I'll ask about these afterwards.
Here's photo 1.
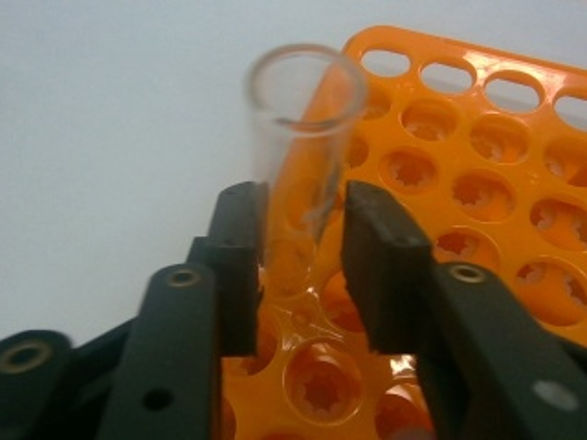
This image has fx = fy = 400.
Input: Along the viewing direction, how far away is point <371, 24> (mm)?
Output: 236 millimeters.
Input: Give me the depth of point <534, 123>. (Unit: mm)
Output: 135 millimeters.
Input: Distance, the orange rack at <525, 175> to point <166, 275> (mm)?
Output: 110 millimeters.
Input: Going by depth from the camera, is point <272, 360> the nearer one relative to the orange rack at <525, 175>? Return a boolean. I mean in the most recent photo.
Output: True
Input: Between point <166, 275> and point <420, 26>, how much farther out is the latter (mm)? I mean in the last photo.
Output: 161 millimeters.
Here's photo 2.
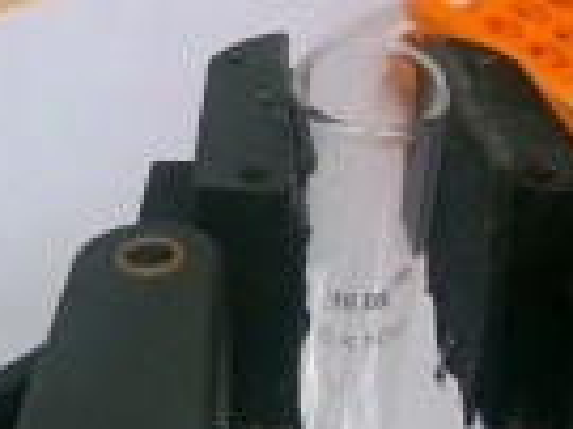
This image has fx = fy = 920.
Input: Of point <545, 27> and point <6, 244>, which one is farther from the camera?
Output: Point <545, 27>.
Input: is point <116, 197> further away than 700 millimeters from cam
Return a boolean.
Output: False
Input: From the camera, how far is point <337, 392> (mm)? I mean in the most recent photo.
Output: 104 millimeters.
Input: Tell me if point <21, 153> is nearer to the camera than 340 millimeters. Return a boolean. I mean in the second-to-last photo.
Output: True
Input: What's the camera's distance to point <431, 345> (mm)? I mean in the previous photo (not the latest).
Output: 72 millimeters.
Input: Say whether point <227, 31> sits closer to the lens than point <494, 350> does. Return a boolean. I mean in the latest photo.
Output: False
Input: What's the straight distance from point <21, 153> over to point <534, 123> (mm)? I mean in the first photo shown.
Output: 230 millimeters.
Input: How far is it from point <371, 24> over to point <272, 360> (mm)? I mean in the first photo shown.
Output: 208 millimeters.
